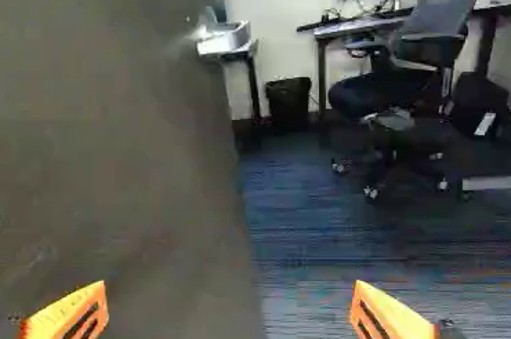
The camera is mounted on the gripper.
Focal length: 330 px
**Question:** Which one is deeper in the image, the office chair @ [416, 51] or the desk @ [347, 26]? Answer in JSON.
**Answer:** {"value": "desk"}

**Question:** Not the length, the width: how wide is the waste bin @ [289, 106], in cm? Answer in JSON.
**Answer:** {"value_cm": 34.1}

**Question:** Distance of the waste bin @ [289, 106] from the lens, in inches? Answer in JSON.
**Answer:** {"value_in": 106.8}

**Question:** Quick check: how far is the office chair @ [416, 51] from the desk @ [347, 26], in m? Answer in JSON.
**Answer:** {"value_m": 0.835}

